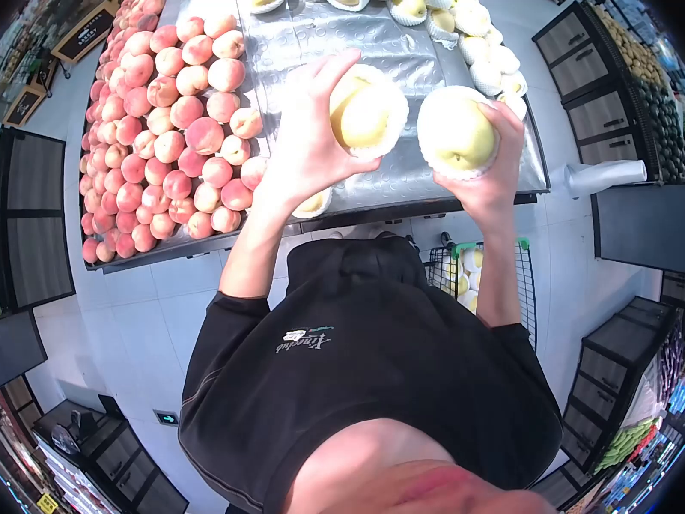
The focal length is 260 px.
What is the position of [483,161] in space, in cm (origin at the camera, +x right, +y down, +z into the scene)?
(14.4, -9.6, 22.8)

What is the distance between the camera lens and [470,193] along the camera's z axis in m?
0.259

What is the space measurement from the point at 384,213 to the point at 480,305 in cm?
40.8

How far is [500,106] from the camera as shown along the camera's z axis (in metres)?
0.206

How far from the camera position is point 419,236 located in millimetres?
1573

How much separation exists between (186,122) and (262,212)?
0.389 meters

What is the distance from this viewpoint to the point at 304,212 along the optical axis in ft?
1.812

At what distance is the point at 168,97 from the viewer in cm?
40.6

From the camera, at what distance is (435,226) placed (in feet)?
5.221

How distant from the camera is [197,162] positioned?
0.508 m

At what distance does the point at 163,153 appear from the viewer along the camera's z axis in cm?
45.9

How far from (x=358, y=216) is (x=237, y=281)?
45.5 centimetres

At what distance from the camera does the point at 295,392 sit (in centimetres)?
21.4

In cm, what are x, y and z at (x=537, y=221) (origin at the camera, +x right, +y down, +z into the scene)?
(160.6, -28.2, 171.8)

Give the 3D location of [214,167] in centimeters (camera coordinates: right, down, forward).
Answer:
(-27.2, -19.1, 49.5)

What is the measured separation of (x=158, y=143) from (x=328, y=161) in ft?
1.633

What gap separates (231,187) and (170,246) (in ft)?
0.835

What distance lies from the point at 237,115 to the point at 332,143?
0.368 m
